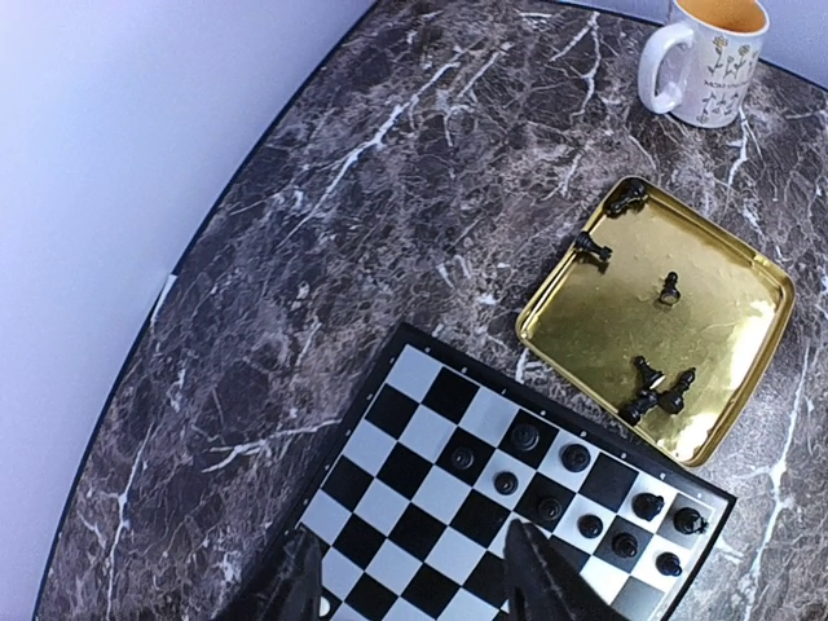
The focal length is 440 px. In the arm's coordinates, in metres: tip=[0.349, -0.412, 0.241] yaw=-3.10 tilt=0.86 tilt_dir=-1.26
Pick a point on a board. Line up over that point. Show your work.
Board: pixel (409, 527)
Where the gripper would land: (502, 506)
Offset right in the picture ≈ -0.065 m
Offset up in the picture ≈ -0.012 m
Picture right, in the arm's axes = (cos(yaw), sin(yaw)) = (cos(-3.10), sin(-3.10)) = (-0.999, -0.042)
Picture up, in the arm's axes = (-sin(yaw), cos(yaw)) = (0.042, -0.999)
Move = offset right × picture right + offset up × picture up = -0.065 × (-0.999, -0.042) + (-0.012) × (0.042, -0.999) = (0.064, 0.015) m
New position = tip + move = (0.349, -0.412) + (0.064, 0.015) = (0.413, -0.397) m
Distance to move = √(0.064² + 0.015²) = 0.066 m
Lined up before the move (within 0.02 m)? 0.066 ≥ 0.02, so no
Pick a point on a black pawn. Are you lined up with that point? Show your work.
Black pawn: pixel (576, 458)
Where the gripper would land: (502, 506)
Offset right in the picture ≈ 0.051 m
Offset up in the picture ≈ 0.028 m
Picture right, in the arm's axes = (cos(yaw), sin(yaw)) = (cos(-3.10), sin(-3.10)) = (-0.999, -0.042)
Picture up, in the arm's axes = (-sin(yaw), cos(yaw)) = (0.042, -0.999)
Move = offset right × picture right + offset up × picture up = 0.051 × (-0.999, -0.042) + 0.028 × (0.042, -0.999) = (-0.050, -0.030) m
New position = tip + move = (0.349, -0.412) + (-0.050, -0.030) = (0.299, -0.442) m
Distance to move = √((-0.050)² + (-0.030)²) = 0.058 m
Lined up (within 0.02 m)? 0.058 ≥ 0.02, so no
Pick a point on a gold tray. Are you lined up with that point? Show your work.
Gold tray: pixel (590, 317)
Where the gripper would land: (502, 506)
Offset right in the picture ≈ 0.074 m
Offset up in the picture ≈ 0.129 m
Picture right, in the arm's axes = (cos(yaw), sin(yaw)) = (cos(-3.10), sin(-3.10)) = (-0.999, -0.042)
Picture up, in the arm's axes = (-sin(yaw), cos(yaw)) = (0.042, -0.999)
Move = offset right × picture right + offset up × picture up = 0.074 × (-0.999, -0.042) + 0.129 × (0.042, -0.999) = (-0.069, -0.132) m
New position = tip + move = (0.349, -0.412) + (-0.069, -0.132) = (0.280, -0.544) m
Distance to move = √((-0.069)² + (-0.132)²) = 0.149 m
Lined up (within 0.02 m)? 0.149 ≥ 0.02, so no
